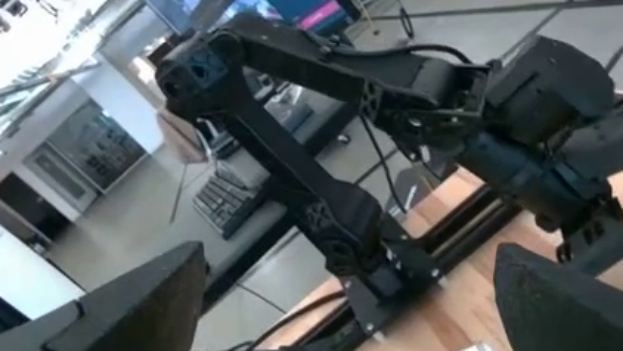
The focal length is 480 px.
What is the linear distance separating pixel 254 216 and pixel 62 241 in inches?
178.53

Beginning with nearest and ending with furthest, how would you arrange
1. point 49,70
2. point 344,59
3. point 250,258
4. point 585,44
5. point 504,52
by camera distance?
point 344,59 → point 250,258 → point 585,44 → point 504,52 → point 49,70

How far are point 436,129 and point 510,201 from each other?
9.7 cm

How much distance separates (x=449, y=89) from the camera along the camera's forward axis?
1.334ft

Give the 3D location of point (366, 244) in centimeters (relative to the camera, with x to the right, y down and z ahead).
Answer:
(6.6, 8.2, 57.5)

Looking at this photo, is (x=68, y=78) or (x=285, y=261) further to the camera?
(x=68, y=78)

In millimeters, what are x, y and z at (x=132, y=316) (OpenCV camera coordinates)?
(-27, 21, 71)

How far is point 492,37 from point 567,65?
10.269 ft

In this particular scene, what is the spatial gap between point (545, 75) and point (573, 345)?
1.054 feet

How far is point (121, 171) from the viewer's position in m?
4.84

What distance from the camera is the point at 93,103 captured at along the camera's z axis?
4.59 metres

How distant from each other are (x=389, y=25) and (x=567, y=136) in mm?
4662

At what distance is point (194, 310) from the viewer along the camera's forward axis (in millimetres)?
98

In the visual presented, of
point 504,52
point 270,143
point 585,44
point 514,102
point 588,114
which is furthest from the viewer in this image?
point 504,52

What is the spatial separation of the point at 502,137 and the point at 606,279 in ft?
0.64

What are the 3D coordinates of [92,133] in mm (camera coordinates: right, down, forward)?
(-2153, -413, 4652)

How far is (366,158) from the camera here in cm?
316.1

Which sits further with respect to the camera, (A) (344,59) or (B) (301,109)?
(B) (301,109)

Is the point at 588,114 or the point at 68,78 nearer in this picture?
the point at 588,114

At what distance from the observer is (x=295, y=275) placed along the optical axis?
2514 millimetres

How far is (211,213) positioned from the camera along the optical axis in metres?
1.18

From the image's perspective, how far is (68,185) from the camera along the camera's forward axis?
4667mm

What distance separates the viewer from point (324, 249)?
58.7 centimetres
